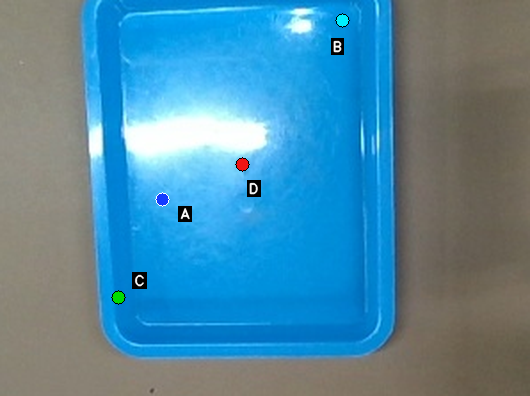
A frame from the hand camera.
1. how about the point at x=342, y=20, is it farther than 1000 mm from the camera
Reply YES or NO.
NO
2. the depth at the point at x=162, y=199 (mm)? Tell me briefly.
Approximately 642 mm.
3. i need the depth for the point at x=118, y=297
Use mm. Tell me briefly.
Estimated at 629 mm.
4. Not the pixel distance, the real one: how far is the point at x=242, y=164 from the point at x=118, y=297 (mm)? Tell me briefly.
Somewhere around 165 mm.
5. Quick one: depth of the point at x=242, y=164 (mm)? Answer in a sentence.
That's 632 mm.
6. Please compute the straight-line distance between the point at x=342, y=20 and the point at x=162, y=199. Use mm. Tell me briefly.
Around 226 mm, point to point.
